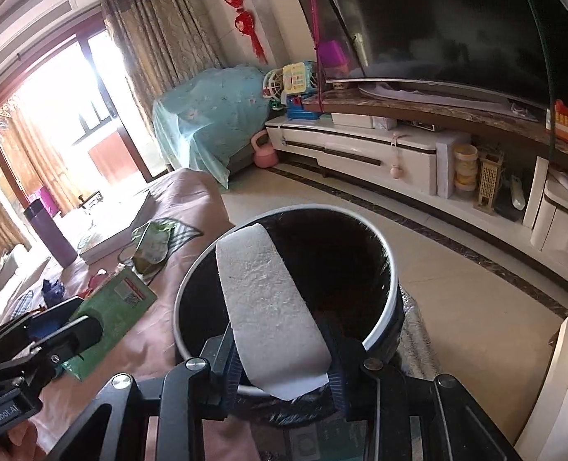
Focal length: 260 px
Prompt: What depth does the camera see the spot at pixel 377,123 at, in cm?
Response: Maybe 94.5 cm.

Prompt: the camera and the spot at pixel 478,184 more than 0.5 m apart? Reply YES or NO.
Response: YES

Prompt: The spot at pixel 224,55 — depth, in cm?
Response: The depth is 210.5 cm.

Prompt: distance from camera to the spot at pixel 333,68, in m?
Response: I'd say 1.135 m.

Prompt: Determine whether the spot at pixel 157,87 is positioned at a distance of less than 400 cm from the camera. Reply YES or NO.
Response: YES

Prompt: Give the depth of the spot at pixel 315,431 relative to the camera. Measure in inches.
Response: It's 10.8 in away.

